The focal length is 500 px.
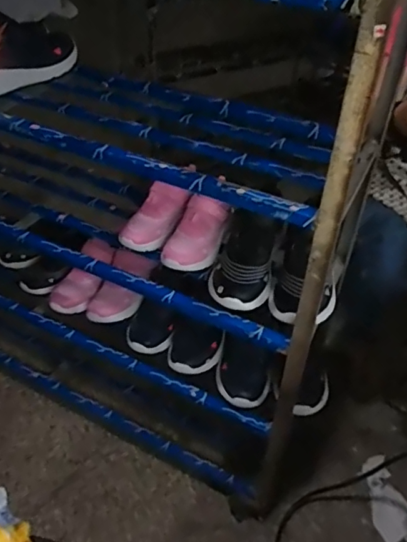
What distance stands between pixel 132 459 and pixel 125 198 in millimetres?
612

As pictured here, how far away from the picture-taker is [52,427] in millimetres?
1259

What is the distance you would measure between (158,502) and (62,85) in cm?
90.5

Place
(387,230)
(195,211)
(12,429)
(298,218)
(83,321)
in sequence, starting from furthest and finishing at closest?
1. (12,429)
2. (83,321)
3. (387,230)
4. (195,211)
5. (298,218)

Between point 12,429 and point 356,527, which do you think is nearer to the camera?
point 356,527

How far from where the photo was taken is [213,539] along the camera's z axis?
43.06 inches

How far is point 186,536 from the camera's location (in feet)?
3.605

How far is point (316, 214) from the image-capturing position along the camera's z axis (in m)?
0.589

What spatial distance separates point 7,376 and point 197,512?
58.6 cm

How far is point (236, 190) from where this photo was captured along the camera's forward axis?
0.632m

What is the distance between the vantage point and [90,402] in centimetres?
122.9

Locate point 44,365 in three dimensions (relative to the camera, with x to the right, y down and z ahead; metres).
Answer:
(-0.426, 0.251, 1.353)

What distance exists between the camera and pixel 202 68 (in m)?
1.661

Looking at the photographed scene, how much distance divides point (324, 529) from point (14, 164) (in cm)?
106.8

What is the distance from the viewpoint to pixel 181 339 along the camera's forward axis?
3.356ft

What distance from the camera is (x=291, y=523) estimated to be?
3.667ft

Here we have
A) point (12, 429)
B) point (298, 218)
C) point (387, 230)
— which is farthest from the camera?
point (12, 429)

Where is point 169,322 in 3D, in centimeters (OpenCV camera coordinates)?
(-7.1, 10.4, 103.3)

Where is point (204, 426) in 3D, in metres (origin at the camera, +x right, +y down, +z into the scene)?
(0.001, 0.362, 1.205)

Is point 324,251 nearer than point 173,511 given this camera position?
Yes

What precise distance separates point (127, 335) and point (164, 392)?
26.5cm

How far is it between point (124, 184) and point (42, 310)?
0.340 metres

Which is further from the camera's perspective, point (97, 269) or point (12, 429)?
point (12, 429)
